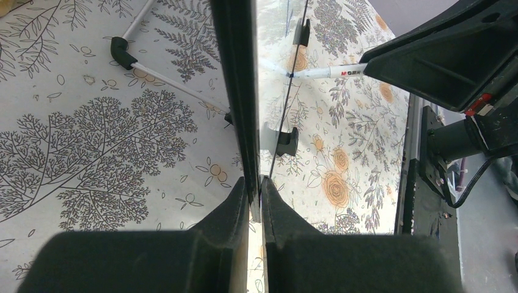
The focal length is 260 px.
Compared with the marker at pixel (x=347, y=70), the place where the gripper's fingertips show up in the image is lower.
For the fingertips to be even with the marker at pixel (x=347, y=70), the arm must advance 3.9 inches.
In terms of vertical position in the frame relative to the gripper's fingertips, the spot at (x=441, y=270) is further down.
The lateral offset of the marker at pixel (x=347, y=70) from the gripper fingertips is 2.8 inches right.
